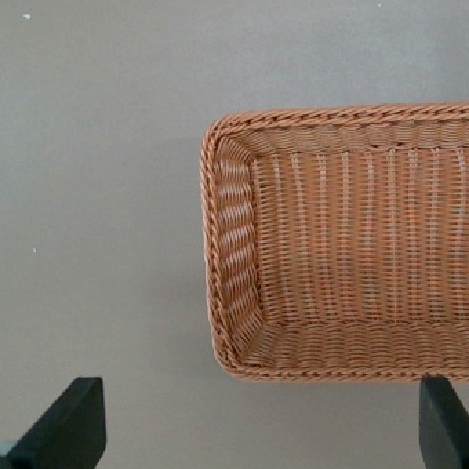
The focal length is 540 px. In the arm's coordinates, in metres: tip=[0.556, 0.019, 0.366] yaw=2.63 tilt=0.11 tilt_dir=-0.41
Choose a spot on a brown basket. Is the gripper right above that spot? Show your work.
Brown basket: at (392, 242)
Spot straight below the gripper: (328, 212)
Gap right in the image ≈ 0.061 m
Gap up in the image ≈ -0.028 m
Image right, in the arm's axes = (cos(yaw), sin(yaw)) = (cos(2.63), sin(2.63)) = (-0.872, 0.490)
Image up, in the arm's axes = (-sin(yaw), cos(yaw)) = (-0.490, -0.872)
Move = gap right · image right + gap up · image up = 0.061 · (-0.872, 0.490) + (-0.028) · (-0.490, -0.872) = (-0.039, 0.054) m
New position = tip + move = (0.556, 0.019) + (-0.039, 0.054) = (0.517, 0.073) m
Length of the move = √((-0.039)² + 0.054²) = 0.067 m
Lined up (within 0.02 m)? 0.067 ≥ 0.02, so no
